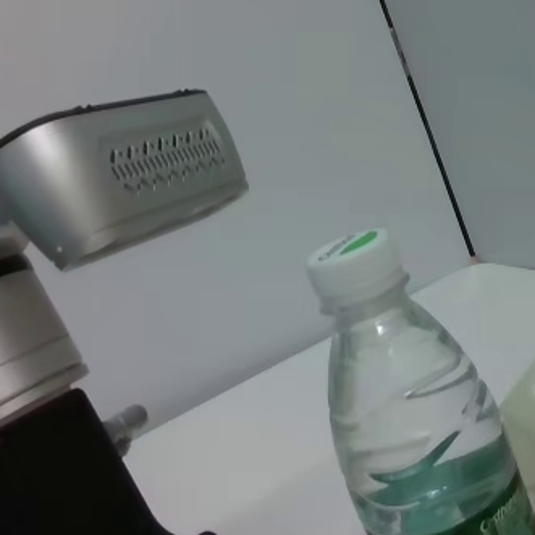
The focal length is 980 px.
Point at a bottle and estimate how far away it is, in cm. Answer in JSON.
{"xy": [417, 422], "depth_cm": 33.1}
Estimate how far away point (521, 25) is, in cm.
71.5
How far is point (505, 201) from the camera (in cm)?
83.0
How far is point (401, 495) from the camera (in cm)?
33.2
